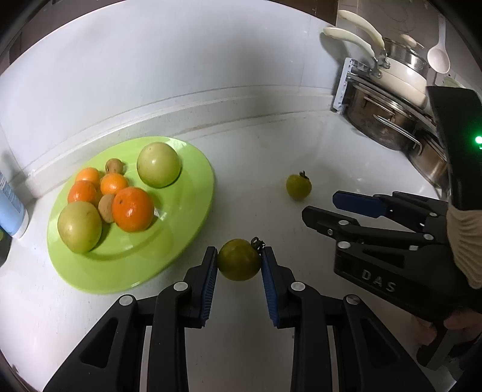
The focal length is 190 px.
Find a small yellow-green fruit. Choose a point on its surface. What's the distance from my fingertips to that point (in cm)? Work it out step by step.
Where the fingertips would meet: pixel (238, 253), depth ≈ 13.1 cm
Small yellow-green fruit: pixel (238, 267), depth ≈ 10.6 cm
Ahead = object depth - fingertip depth = 10.6 - 13.1 = -2.5 cm
Right of the fingertips ≈ 0.0 cm
Down from the fingertips ≈ 0.2 cm
Total distance = √(ahead² + right² + down²) = √((-2.5)² + 0.0² + 0.2²) = 2.5 cm
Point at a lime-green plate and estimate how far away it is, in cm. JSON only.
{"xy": [187, 199], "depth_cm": 17.3}
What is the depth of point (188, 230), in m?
0.147
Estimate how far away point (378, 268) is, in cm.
6.2
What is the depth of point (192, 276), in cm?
8.7
